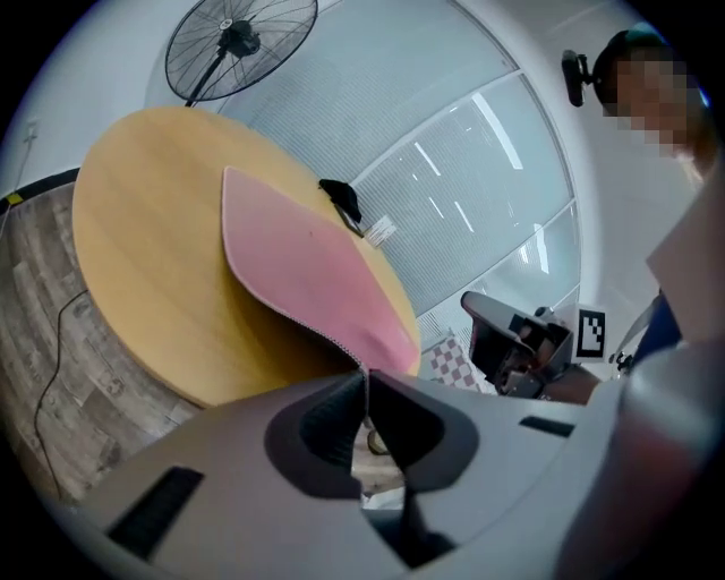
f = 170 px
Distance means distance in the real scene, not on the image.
Between the point at (383, 188) and the point at (322, 194), how far is it? Reply in plain English.
Measured in 3D, the distance from the point at (322, 194) to the point at (383, 188) is 435 mm.
Between the point at (267, 377) and the point at (476, 284), how far is it? Reply in plain English.
Measured in 3D, the distance from the point at (476, 284) to the point at (267, 377) is 1459 mm.
Between the point at (297, 244) and the point at (366, 168), how far is it? Reply in plain English.
Measured in 3D, the distance from the point at (366, 168) to the point at (297, 244) is 837 mm.
